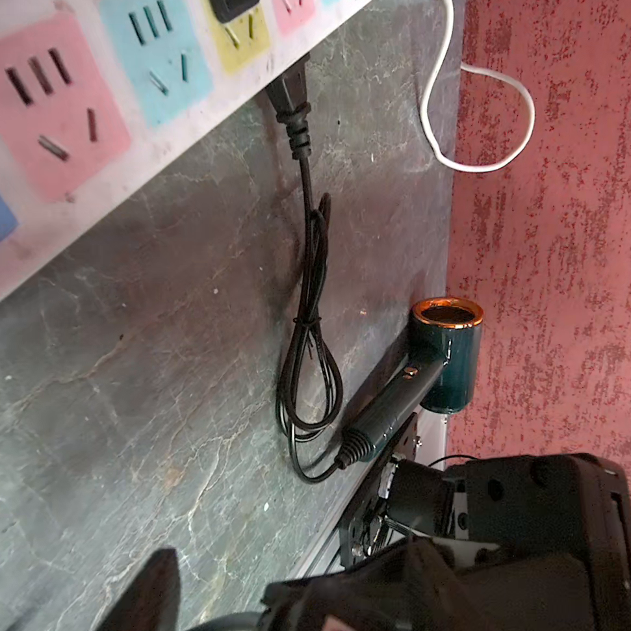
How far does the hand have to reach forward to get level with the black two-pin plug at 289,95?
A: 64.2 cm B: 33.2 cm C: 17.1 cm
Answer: C: 17.1 cm
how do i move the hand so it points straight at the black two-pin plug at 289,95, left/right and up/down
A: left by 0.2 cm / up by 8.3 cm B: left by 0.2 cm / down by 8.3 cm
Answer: A: left by 0.2 cm / up by 8.3 cm
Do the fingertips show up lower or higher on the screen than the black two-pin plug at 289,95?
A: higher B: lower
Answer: B: lower
